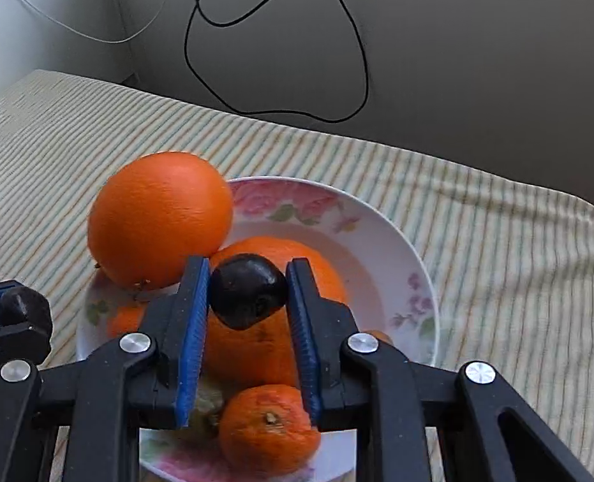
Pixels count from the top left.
Checking pixel (157,465) against pixel (363,211), the farther from the camera turns out to be pixel (363,211).
Pixel (390,118) lies at a distance from the mandarin at (270,426) of about 0.45 meters.
Looking at pixel (290,184) and the mandarin at (270,426), the one further back is pixel (290,184).
From the lens, pixel (443,423) is about 0.07 meters away.
